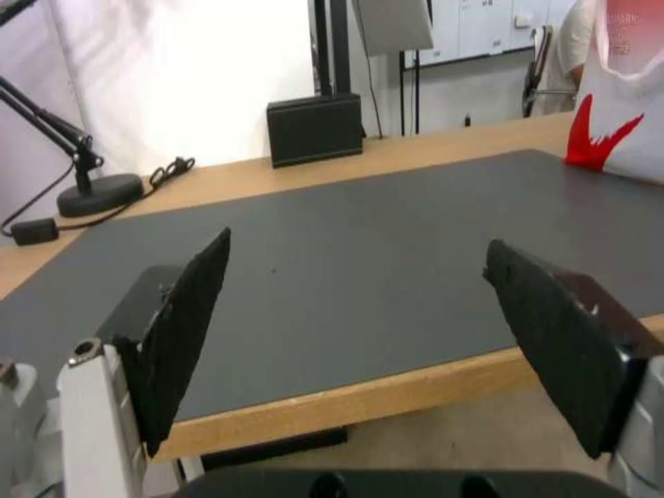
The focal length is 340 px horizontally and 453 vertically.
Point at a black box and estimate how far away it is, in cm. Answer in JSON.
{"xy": [315, 128], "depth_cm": 70.9}
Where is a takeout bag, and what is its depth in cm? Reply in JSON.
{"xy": [616, 133], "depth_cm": 43.3}
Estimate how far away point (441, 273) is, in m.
0.33
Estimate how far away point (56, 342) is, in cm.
30.6
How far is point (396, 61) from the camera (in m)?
2.79
